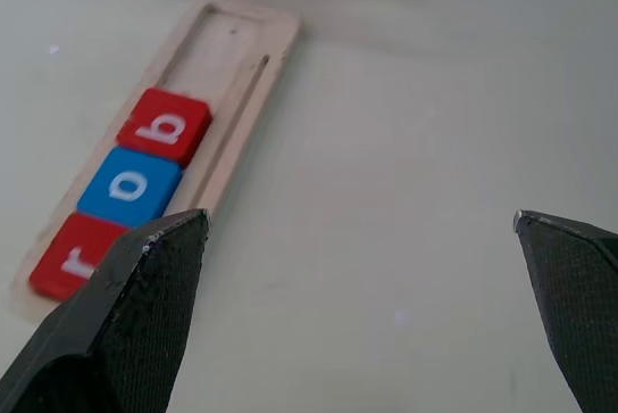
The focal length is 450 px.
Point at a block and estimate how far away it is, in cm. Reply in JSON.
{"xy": [130, 192], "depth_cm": 16.9}
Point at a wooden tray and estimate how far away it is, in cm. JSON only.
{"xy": [223, 58], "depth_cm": 21.3}
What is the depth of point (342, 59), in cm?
21.5
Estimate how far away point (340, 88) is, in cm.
20.7
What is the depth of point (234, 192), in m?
0.18
